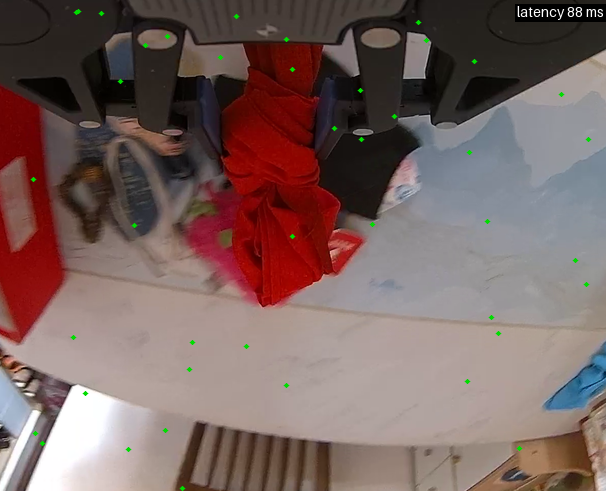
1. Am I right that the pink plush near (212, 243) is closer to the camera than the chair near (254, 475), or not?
Yep
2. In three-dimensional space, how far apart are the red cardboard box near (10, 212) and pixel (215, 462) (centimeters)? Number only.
101.8
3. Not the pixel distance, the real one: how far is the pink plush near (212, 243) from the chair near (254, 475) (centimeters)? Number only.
102.7
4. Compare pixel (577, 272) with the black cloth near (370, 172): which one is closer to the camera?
black cloth near (370, 172)
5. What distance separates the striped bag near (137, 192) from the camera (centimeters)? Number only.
30.9
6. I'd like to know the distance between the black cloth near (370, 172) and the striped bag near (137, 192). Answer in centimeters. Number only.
19.7
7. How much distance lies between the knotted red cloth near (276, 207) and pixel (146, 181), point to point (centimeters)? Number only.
20.3
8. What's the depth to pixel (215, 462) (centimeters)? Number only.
100.2
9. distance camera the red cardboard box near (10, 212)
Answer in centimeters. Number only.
25.1
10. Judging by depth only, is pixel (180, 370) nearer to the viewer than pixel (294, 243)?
Nope
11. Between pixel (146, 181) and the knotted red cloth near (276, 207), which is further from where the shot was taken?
pixel (146, 181)
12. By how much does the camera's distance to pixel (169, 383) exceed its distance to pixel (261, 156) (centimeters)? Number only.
36.0
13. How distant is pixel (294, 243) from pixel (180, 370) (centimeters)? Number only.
39.0
